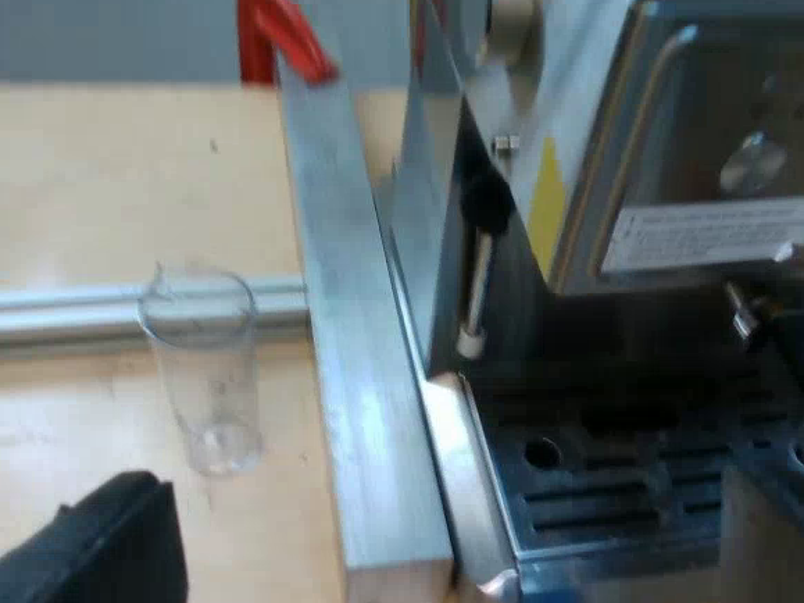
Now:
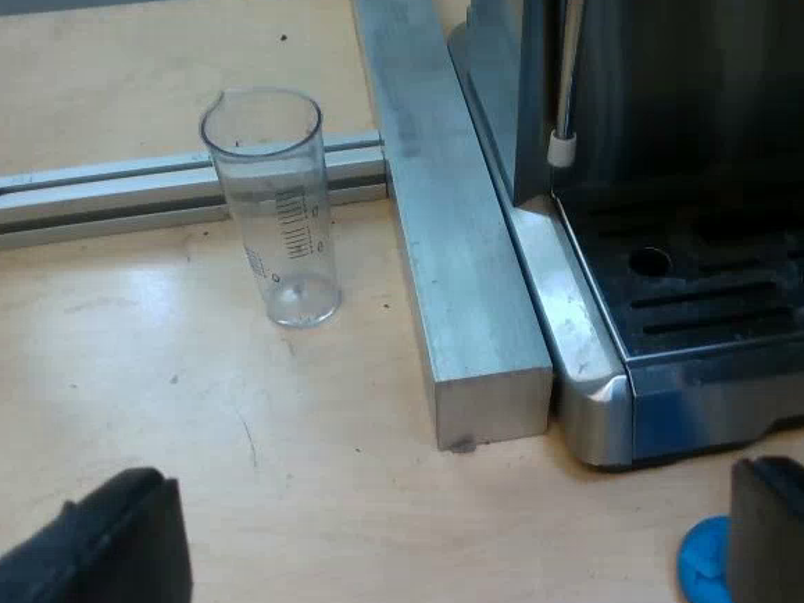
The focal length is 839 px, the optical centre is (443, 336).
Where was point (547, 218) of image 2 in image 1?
[456, 397]
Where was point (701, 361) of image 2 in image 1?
[579, 559]
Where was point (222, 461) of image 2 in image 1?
out of view
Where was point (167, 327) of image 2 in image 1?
[87, 469]
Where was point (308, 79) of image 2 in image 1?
[237, 197]
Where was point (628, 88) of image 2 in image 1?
[534, 301]
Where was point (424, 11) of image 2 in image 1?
[353, 153]
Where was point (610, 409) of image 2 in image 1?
[500, 601]
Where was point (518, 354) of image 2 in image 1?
[422, 543]
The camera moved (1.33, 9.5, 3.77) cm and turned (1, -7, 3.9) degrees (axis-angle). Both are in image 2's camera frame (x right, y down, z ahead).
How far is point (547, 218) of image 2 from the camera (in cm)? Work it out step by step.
Same point in image 1: (456, 397)
Lens distortion: small
Without the rotation = (456, 397) rotated by (-1, 7, -3.9) degrees = (564, 408)
Parallax in y = 408 - 218 = 190 px
Pixels from centre = 408 - 336 = 72 px
Depth = (focal length · move down - pixels from centre · move ahead) / parallax = (839 · 9.5 - 72 · 3.77) / 190 = (7970.5 - 271.44) / 190 = 7699.06 / 190 = 40.5 cm
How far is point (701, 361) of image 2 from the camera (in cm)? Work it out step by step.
Same point in image 1: (579, 559)
Lens distortion: small
Without the rotation = (579, 559) rotated by (-1, 7, -3.9) degrees = (704, 568)
Parallax in y = 568 - 361 = 207 px
Pixels from centre = 568 - 336 = 232 px
Depth = (focal length · move down - pixels from centre · move ahead) / parallax = (839 · 9.5 - 232 · 3.77) / 207 = (7970.5 - 874.64) / 207 = 7095.86 / 207 = 34.3 cm
